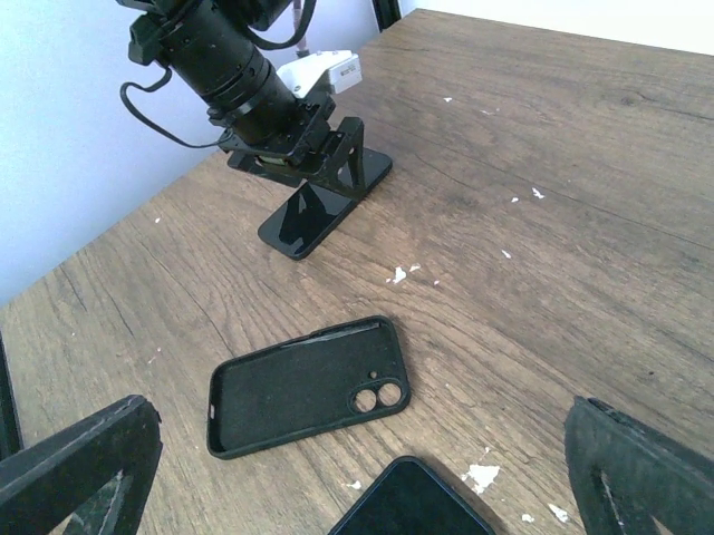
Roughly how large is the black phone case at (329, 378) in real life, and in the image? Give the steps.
Actual size ≈ 15.4 cm
Endpoints: (208, 412), (402, 359)
Apparent size = √((402 - 208)² + (412 - 359)²) = 201 px
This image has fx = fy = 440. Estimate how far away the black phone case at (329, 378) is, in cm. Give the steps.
Distance from the camera = focal length · actual size / apparent size = 440 · 15.4 / 201 = 33.7 cm
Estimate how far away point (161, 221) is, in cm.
51.5
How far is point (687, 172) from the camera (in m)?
0.34
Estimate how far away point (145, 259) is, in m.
0.48
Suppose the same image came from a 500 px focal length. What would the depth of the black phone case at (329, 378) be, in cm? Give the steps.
Distance from the camera = focal length · actual size / apparent size = 500 · 15.4 / 201 = 38.3 cm
